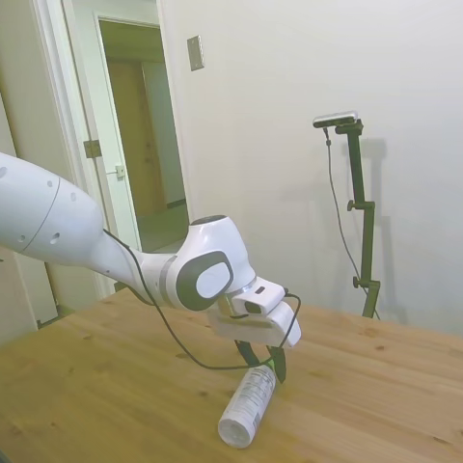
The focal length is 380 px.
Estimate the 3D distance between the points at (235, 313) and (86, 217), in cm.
32.3
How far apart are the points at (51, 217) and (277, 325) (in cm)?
39.4
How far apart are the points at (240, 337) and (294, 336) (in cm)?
12.1
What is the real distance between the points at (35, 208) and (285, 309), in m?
0.421
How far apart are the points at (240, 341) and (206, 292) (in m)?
0.210
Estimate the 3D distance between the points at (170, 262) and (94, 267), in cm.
11.9
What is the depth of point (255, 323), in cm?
68.5
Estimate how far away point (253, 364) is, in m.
0.759
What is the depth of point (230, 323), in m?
0.731
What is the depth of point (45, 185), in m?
0.448
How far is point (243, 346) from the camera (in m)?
0.748
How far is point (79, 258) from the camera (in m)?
0.491
